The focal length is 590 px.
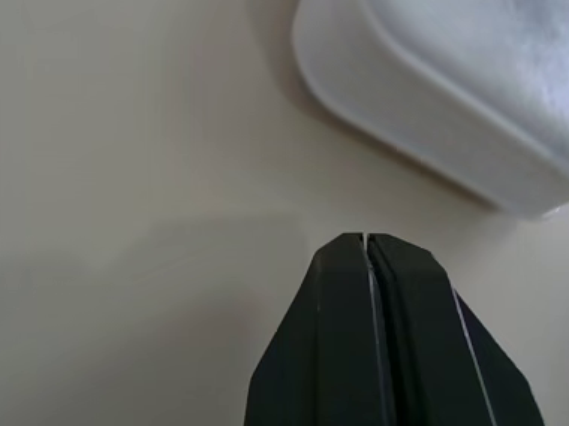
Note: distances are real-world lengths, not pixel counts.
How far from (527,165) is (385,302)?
0.242ft

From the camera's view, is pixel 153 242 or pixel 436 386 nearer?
pixel 436 386

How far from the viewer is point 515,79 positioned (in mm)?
119

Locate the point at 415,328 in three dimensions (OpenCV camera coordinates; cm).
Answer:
(1.5, 1.3, 6.6)

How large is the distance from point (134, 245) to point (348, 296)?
43 mm

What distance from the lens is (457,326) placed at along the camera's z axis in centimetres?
6.7

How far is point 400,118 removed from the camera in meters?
0.124

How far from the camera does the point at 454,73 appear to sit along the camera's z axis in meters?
0.111

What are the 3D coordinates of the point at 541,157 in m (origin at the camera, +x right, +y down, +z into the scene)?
(0.056, -0.012, 0.125)

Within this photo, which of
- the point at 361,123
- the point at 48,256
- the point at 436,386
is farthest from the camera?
the point at 361,123

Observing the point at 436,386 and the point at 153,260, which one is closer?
the point at 436,386

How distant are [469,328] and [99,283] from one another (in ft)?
0.188

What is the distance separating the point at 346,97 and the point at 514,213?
61mm

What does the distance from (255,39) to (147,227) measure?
49 millimetres

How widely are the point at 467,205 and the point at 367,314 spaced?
0.090m

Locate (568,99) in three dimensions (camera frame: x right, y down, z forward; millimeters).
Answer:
(63, -25, 127)

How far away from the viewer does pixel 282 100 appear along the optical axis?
0.123 metres

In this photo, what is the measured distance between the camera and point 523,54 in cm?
12.3

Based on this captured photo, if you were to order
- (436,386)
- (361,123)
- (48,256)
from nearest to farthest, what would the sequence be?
1. (436,386)
2. (48,256)
3. (361,123)

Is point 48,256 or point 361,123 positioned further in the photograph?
point 361,123

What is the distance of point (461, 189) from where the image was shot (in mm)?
149

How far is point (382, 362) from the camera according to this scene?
0.205 ft

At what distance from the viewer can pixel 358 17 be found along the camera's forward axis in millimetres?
106
